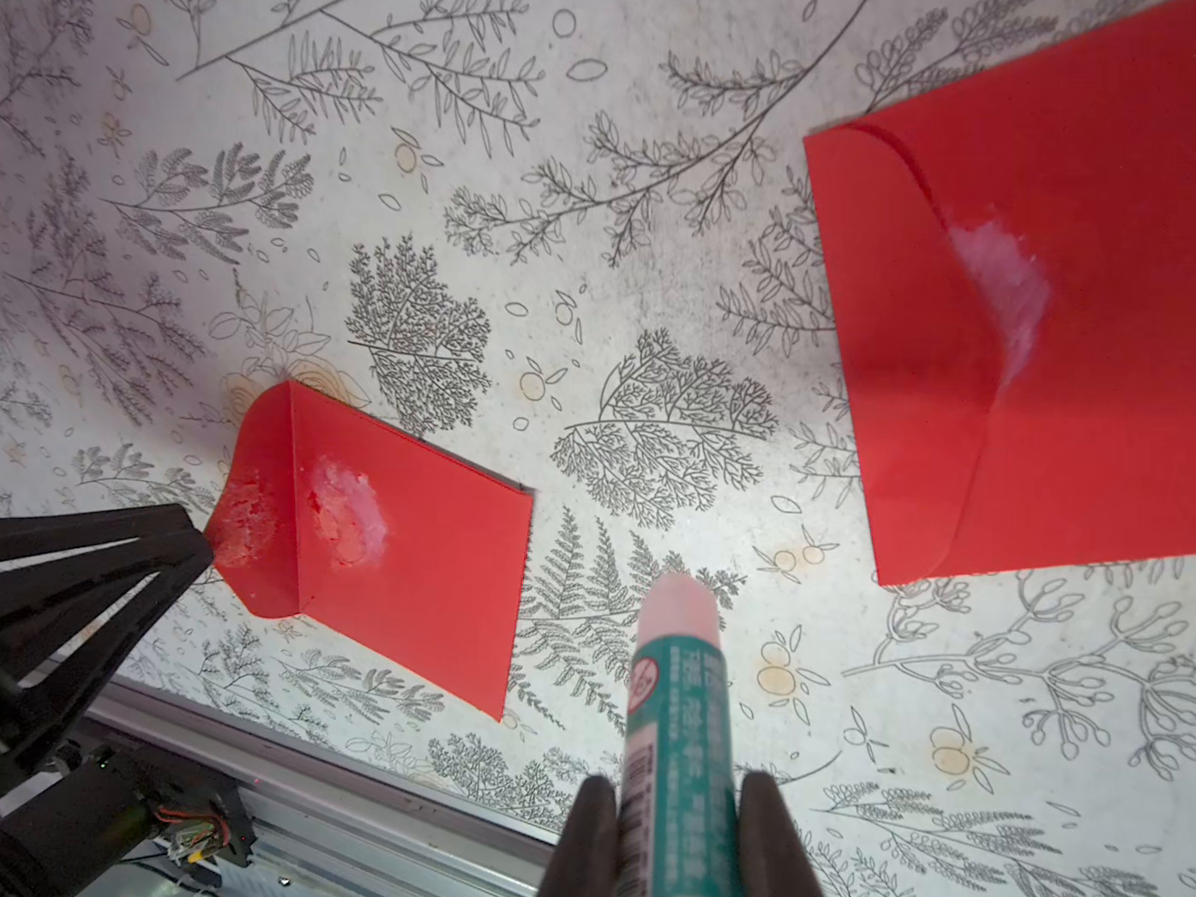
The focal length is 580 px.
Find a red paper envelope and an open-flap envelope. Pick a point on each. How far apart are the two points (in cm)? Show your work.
Red paper envelope: at (361, 532), depth ~ 22.1 cm
Open-flap envelope: at (1132, 235), depth ~ 11.8 cm
Offset in the image plane ~ 22.3 cm
Depth offset = 22.1 - 11.8 = 10.3 cm
Distance = sqrt(offset in the image plane**2 + depth offset**2) = sqrt(22.3**2 + 10.3**2) = 24.6 cm
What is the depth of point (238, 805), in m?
0.331
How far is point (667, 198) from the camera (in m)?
0.146
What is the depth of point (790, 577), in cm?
17.0
